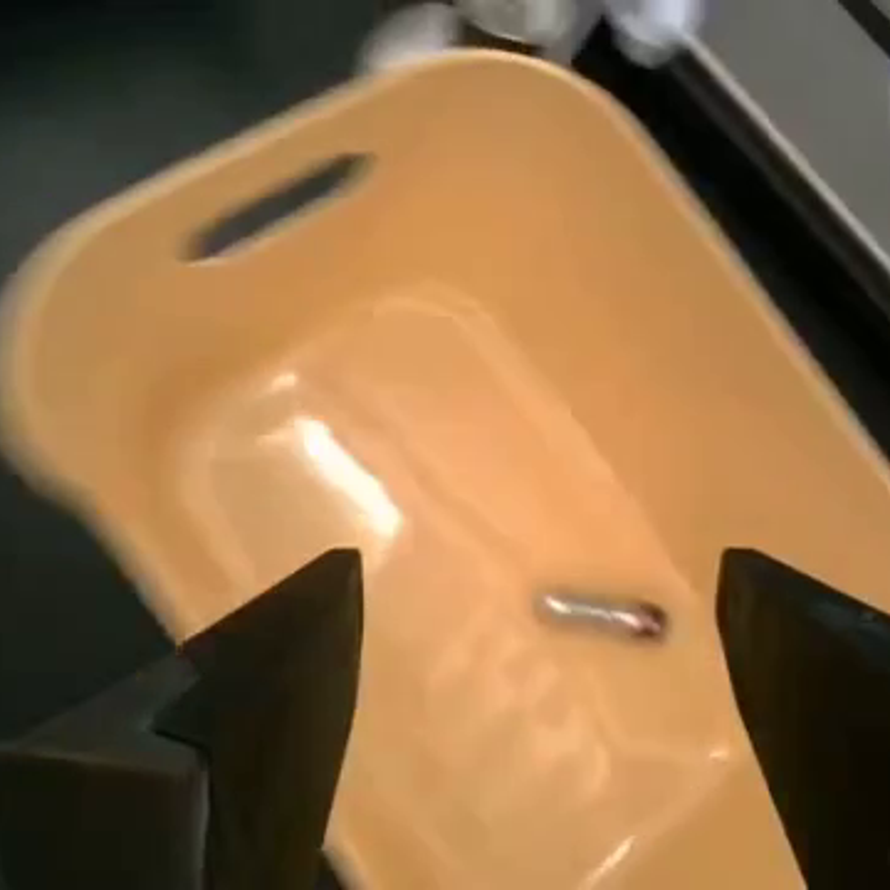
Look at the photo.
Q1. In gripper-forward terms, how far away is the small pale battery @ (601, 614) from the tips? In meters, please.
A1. Approximately 0.192 m.

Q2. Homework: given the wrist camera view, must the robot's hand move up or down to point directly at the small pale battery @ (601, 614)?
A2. Down.

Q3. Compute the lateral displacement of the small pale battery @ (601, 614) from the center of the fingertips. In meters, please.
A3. 0.047 m right.

